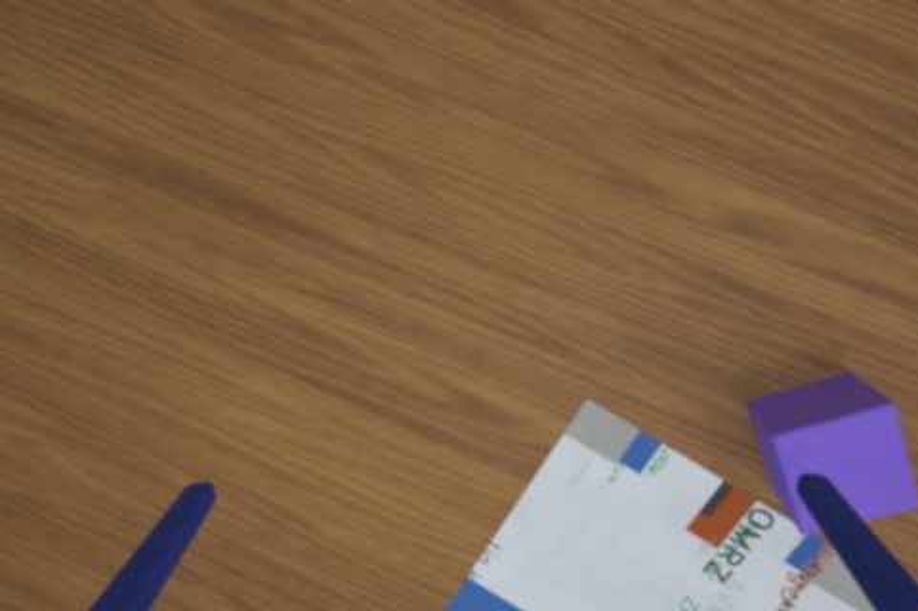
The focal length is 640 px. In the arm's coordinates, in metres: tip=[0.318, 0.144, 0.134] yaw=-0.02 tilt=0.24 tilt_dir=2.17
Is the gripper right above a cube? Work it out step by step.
Cube: at (834, 445)
Spot straight below the gripper: (547, 344)
Gap right in the picture ~ 0.086 m
Gap up in the picture ~ -0.021 m
Picture right, in the arm's axes = (cos(yaw), sin(yaw)) = (cos(-0.02), sin(-0.02)) = (1.000, -0.020)
Picture up, in the arm's axes = (-sin(yaw), cos(yaw)) = (0.020, 1.000)
Move = gap right * picture right + gap up * picture up = 0.086 * (1.000, -0.020) + (-0.021) * (0.020, 1.000) = (0.086, -0.023) m
New position = tip + move = (0.318, 0.144) + (0.086, -0.023) = (0.404, 0.121) m
Distance to move = sqrt(0.086**2 + (-0.023)**2) = 0.089 m
Lined up (within 0.02 m)? 0.089 >= 0.02, so no
